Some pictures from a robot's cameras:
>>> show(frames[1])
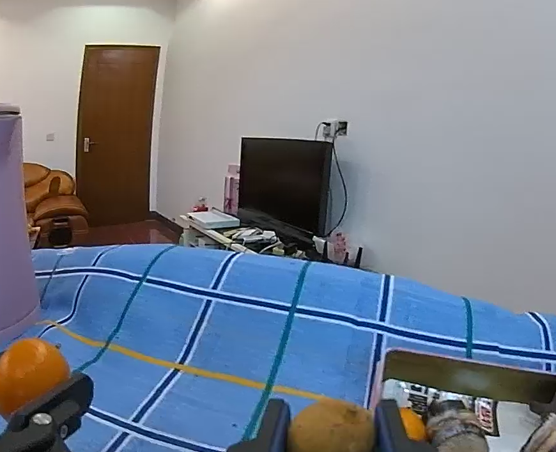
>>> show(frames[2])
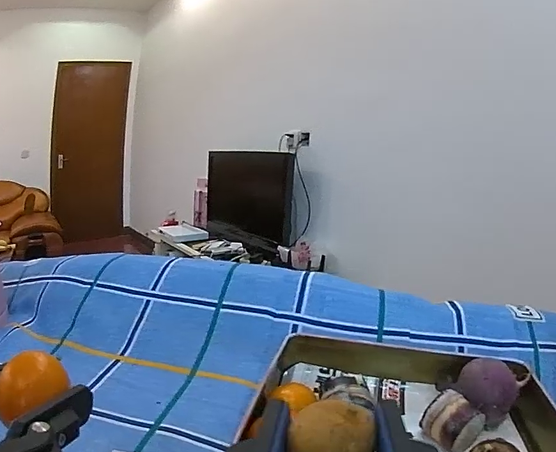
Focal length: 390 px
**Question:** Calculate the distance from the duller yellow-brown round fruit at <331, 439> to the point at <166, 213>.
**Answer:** 3.56m.

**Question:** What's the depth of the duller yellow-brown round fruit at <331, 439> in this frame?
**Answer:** 0.09m.

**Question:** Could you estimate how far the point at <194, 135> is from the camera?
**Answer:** 2.95m.

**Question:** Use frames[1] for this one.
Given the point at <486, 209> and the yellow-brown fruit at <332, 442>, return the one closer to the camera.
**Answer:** The yellow-brown fruit at <332, 442>.

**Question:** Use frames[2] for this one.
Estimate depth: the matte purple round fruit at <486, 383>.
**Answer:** 0.23m.

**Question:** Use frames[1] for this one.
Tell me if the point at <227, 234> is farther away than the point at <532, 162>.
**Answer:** Yes.

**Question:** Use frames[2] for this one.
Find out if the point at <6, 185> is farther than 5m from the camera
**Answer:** No.

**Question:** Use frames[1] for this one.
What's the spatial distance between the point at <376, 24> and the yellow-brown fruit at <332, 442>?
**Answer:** 1.91m.

